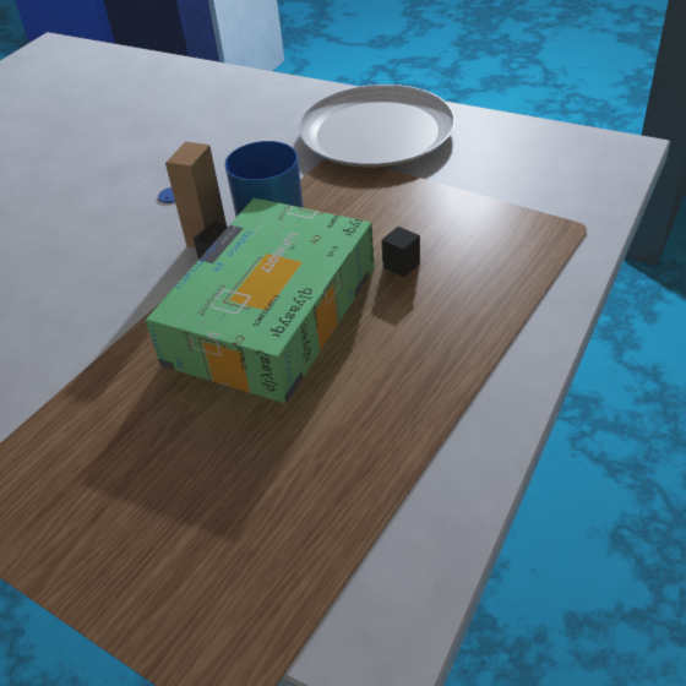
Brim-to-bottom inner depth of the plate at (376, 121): 14 mm
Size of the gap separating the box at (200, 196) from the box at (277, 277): 47 mm
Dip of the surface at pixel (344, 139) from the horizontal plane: 0°
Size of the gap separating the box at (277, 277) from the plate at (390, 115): 149 mm
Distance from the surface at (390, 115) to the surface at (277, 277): 396 mm
